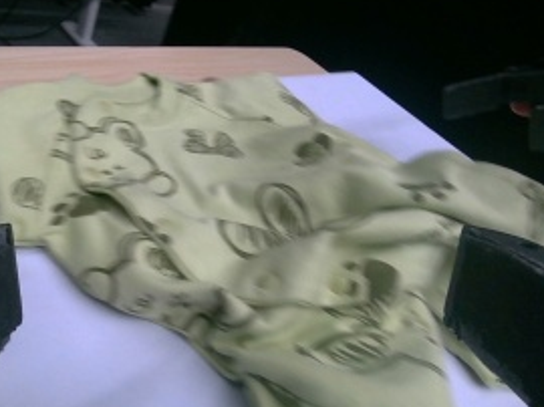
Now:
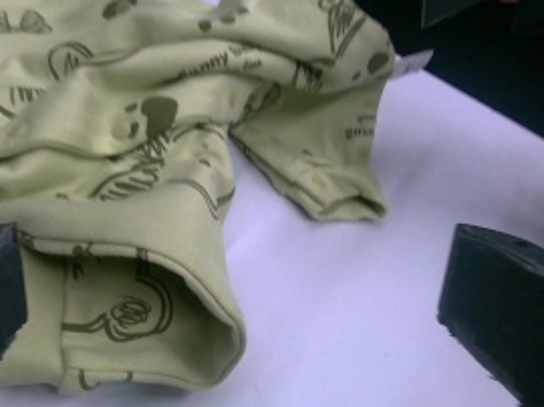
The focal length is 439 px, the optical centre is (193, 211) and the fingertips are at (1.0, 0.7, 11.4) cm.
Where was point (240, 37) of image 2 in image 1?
[449, 212]
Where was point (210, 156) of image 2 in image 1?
[422, 326]
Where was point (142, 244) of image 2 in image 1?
out of view
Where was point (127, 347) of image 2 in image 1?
out of view
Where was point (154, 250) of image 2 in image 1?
out of view
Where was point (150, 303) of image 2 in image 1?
out of view
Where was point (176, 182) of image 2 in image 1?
[417, 362]
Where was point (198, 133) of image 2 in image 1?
[407, 299]
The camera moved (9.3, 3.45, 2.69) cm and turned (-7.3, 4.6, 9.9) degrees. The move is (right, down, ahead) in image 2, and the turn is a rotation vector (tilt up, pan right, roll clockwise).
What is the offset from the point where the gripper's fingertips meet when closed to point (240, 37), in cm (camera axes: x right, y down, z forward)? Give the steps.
Same point in image 1: (449, 212)
Lens distortion: small
With the camera's turn undone = (449, 212) rotated by (7.3, -4.6, -9.9) degrees = (399, 117)
Shift in x = 399 - 240 = 159 px
Pixels from centre = 399 - 193 = 206 px
Depth = (focal length * move right - pixels from centre * move ahead) / shift = (439 * 9.3 - 206 * 2.69) / 159 = (4082.7 - 554.14) / 159 = 3528.56 / 159 = 22.2 cm
Right of the camera = (x - centre x) * depth / focal length = (240 - 193) * 22.2 / 439 = 2.4 cm
Down from the camera = (y - centre y) * depth / focal length = (37 - 211) * 22.2 / 439 = -8.8 cm
From the fingertips = (right, down, depth) - fingertips = (2.4, -8.8, 22.2) - (1.0, 0.7, 11.4) = (1.4, -9.5, 10.8) cm
If I closed now, would that point be between the fingertips? no
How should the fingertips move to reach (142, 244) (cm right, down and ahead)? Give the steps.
Same point in image 1: out of view, so can't triangulate
Depth: about 13.8 cm
Right of the camera = (x - centre x) * depth / focal length = (142 - 193) * 13.8 / 439 = -1.6 cm
Down from the camera = (y - centre y) * depth / focal length = (244 - 211) * 13.8 / 439 = 1.0 cm
From the fingertips = (right, down, depth) - fingertips = (-1.6, 1.0, 13.8) - (1.0, 0.7, 11.4) = (-2.6, 0.3, 2.4) cm
If I closed now, would that point be between the fingertips? no
